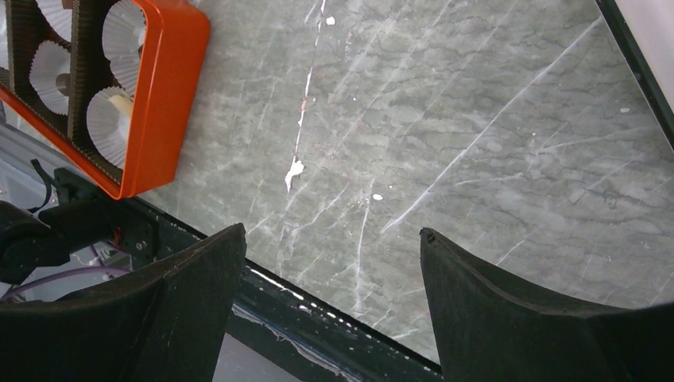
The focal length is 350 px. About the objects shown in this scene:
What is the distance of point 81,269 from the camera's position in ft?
1.650

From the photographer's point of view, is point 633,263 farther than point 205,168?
No

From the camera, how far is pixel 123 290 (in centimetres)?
7.7

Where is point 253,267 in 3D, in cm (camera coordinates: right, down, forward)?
(-10.0, 8.7, 38.7)

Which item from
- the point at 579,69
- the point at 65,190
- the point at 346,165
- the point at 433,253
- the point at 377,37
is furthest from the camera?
the point at 65,190

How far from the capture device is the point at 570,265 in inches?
9.53

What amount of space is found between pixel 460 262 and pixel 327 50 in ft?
0.716

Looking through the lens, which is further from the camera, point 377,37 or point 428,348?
point 428,348

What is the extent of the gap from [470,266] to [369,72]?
0.650ft

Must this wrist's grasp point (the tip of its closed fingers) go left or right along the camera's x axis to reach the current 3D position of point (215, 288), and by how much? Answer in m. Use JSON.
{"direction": "left", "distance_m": 0.037}

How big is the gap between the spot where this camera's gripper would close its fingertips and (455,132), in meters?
0.144

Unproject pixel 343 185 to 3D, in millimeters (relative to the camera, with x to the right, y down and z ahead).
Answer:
(0, -3, 302)

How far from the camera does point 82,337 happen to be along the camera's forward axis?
0.057m

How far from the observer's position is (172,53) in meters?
0.291

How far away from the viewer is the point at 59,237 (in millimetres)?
394

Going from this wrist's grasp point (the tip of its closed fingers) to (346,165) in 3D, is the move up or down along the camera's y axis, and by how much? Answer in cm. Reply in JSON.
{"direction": "up", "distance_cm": 3.9}

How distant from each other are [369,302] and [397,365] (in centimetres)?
7.1

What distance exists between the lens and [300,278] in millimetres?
360

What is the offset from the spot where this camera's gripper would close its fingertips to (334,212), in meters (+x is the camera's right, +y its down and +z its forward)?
(-0.002, 0.003, 0.166)

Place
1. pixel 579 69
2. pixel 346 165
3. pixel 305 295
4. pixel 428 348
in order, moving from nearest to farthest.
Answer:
pixel 579 69
pixel 346 165
pixel 428 348
pixel 305 295

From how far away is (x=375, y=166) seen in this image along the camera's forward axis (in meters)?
0.283

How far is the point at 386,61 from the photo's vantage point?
0.253 m

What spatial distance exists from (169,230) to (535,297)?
0.438 metres

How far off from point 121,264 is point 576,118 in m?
0.581

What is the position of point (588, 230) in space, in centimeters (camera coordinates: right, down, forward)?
(16.6, 2.8, 23.0)

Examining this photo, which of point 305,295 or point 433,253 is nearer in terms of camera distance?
point 433,253

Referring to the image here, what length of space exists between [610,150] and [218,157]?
328mm
